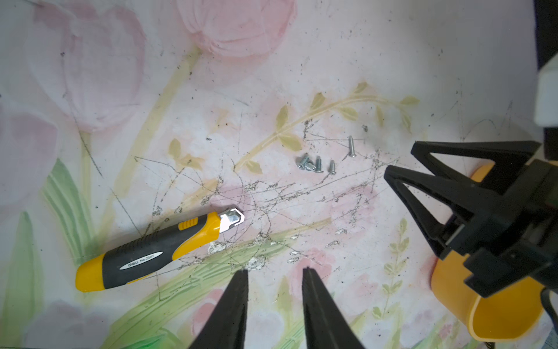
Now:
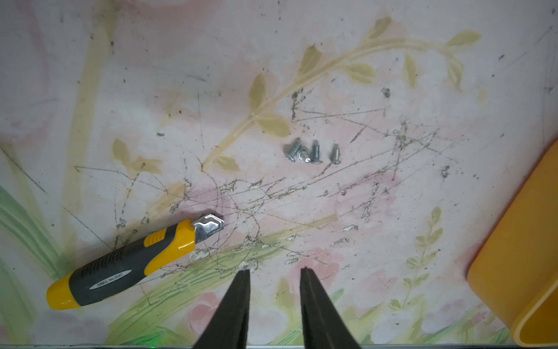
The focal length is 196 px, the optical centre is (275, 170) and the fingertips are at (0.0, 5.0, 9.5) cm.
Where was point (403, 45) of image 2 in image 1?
[374, 100]
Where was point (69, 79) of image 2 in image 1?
[153, 92]
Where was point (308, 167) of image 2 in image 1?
[312, 176]
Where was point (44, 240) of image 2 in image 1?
[82, 222]
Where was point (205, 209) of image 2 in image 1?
[230, 204]
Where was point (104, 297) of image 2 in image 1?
[129, 280]
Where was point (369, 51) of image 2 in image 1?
[354, 101]
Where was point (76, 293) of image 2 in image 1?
[106, 273]
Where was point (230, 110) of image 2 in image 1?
[261, 127]
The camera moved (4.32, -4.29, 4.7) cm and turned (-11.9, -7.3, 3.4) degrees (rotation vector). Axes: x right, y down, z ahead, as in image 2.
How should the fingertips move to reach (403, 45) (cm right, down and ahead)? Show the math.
Same point in image 1: (374, 100)
Lens distortion: small
With the camera's turn undone = (374, 100) rotated by (11.9, 7.3, -3.4) degrees = (415, 33)
Parallax in x = 415 - 403 = 12 px
Pixels from centre = 415 - 275 = 140 px
Depth = (focal length · move right - pixels from centre · move ahead) / parallax = (196 · 4.32 - 140 · 4.7) / 12 = (846.72 - 658) / 12 = 188.72 / 12 = 15.7 cm
Right of the camera ≈ 10.2 cm
Down from the camera ≈ -9.3 cm
From the fingertips = (right, down, depth) - fingertips = (10.2, -9.3, 15.7) - (0.0, 5.0, 9.5) = (10.2, -14.3, 6.2) cm
Between the fingers? no
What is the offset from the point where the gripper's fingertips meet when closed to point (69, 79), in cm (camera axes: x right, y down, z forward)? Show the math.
Same point in image 1: (153, 92)
Lens distortion: small
With the camera's turn undone = (153, 92) rotated by (11.9, 7.3, -3.4) degrees = (169, 55)
Parallax in x = 169 - 69 = 100 px
Pixels from centre = 169 - 275 = -106 px
Depth = (focal length · move right - pixels from centre · move ahead) / parallax = (196 · 4.32 - (-106) · 4.7) / 100 = (846.72 - (-498.2)) / 100 = 1344.92 / 100 = 13.4 cm
Right of the camera ≈ -14.2 cm
Down from the camera ≈ -5.8 cm
From the fingertips = (right, down, depth) - fingertips = (-14.2, -5.8, 13.4) - (0.0, 5.0, 9.5) = (-14.2, -10.8, 3.9) cm
Between the fingers? no
